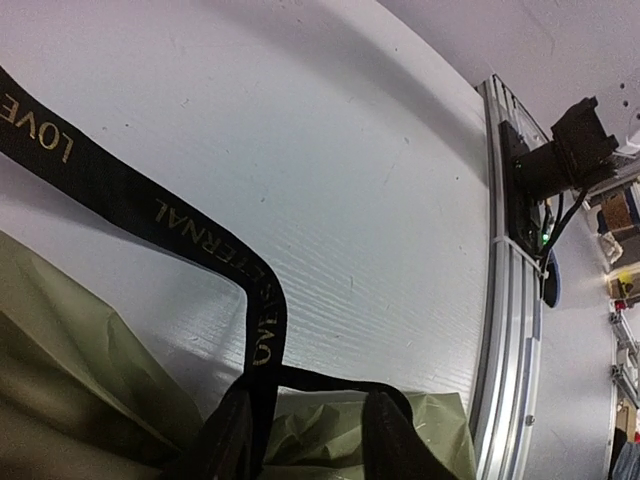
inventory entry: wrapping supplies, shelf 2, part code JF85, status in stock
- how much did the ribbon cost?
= can't tell from the photo
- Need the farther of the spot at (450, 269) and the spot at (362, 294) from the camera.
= spot at (450, 269)
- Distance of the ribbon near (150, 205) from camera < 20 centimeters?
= Yep
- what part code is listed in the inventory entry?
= JF85
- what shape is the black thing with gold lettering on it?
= a long, thin strip
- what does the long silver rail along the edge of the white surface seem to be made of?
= it looks like it's made of metal, probably aluminum.
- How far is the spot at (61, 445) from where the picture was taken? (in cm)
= 6.2
